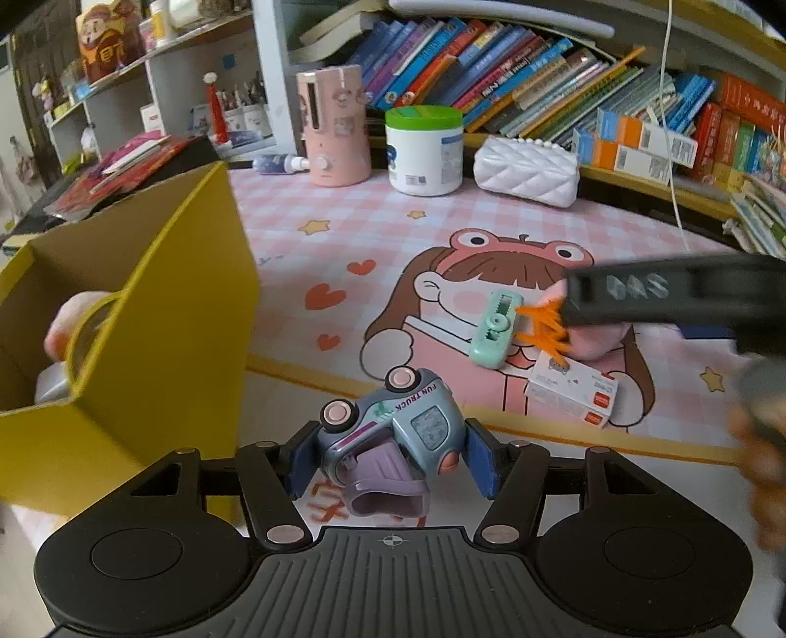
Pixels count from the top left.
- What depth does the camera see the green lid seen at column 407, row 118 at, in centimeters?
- Approximately 34.7 centimeters
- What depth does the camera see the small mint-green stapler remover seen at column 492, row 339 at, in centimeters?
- Approximately 23.1 centimeters
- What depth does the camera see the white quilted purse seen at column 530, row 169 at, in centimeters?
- Approximately 35.4 centimeters
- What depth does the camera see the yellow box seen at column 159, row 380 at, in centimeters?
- Approximately 12.6 centimeters
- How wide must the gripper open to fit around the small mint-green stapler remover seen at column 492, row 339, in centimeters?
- Approximately 2.3 centimeters
